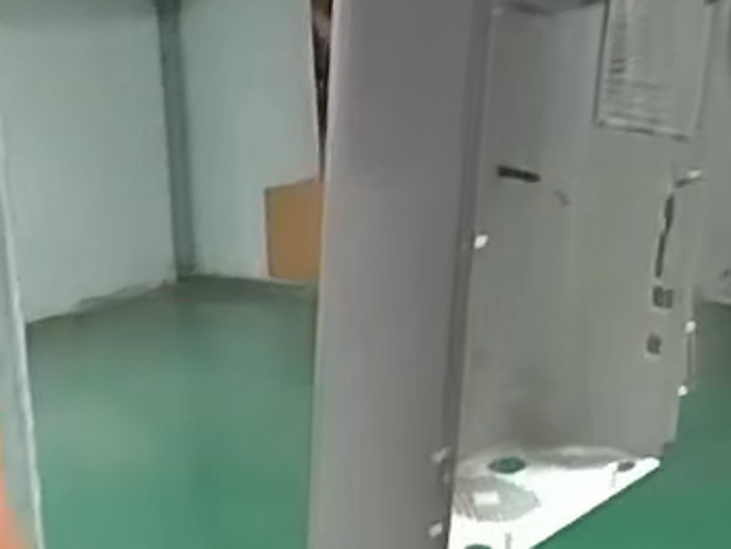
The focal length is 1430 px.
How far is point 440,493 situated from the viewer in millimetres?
853

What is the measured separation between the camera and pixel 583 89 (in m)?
1.090

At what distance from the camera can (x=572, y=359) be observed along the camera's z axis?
1125mm

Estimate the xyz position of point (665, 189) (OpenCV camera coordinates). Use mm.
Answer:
(227, -64, 1084)

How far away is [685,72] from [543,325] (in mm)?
225

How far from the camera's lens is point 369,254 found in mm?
857

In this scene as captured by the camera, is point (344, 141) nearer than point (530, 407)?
Yes

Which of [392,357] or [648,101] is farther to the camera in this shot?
[648,101]

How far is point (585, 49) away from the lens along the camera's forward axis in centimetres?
108.0

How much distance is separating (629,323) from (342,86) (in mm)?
373

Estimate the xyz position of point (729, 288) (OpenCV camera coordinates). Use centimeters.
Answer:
(44.2, 1.6, 172.6)

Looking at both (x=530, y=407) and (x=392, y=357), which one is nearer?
(x=392, y=357)

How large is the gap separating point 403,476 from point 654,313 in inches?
12.83

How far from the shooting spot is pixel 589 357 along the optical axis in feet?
3.678

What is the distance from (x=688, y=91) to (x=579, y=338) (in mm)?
209

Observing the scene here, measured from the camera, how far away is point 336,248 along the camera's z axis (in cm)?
87.8

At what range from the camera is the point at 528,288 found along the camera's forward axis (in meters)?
1.128

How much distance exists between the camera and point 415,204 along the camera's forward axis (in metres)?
0.830

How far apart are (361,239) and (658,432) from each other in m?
0.371

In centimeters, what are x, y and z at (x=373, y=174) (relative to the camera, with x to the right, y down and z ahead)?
(0.5, -5.9, 84.5)
